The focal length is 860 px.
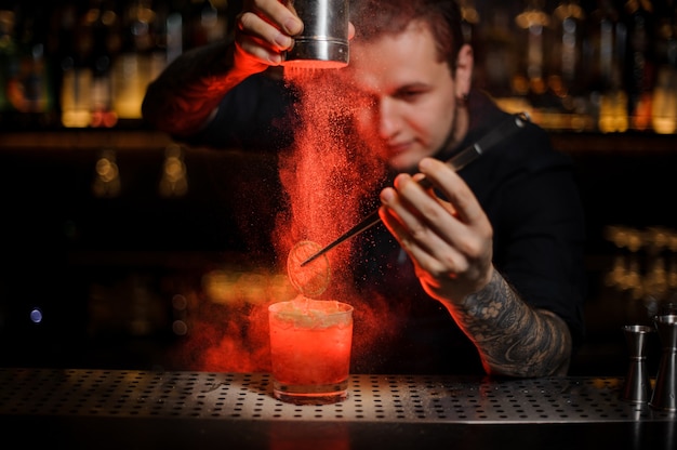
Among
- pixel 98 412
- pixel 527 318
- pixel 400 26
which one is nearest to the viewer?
pixel 98 412

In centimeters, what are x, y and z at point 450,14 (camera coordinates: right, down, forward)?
(29, -55, 224)

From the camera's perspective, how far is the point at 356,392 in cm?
158

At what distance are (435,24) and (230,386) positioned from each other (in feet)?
3.54

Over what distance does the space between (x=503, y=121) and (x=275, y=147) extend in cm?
71

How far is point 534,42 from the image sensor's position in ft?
11.2

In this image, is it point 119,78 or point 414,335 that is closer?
point 414,335

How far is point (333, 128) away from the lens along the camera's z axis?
203cm

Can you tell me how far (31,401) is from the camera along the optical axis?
59.1 inches

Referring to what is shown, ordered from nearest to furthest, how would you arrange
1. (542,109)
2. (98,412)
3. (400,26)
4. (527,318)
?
(98,412), (527,318), (400,26), (542,109)

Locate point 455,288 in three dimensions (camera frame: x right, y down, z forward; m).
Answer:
(0.21, 0.11, 1.53)

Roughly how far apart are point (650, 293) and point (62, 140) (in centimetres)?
246

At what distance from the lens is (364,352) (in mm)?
2201

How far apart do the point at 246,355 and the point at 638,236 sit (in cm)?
184

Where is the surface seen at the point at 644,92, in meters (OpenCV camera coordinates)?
(1.18, -0.51, 3.32)

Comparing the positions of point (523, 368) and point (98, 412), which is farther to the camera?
point (523, 368)

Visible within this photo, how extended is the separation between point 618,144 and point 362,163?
1694 millimetres

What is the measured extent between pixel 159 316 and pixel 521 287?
182cm

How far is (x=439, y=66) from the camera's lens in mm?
2197

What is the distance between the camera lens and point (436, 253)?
4.75ft

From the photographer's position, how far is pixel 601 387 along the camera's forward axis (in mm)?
1643

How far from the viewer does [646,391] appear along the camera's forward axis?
1.54m

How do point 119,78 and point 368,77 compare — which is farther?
point 119,78
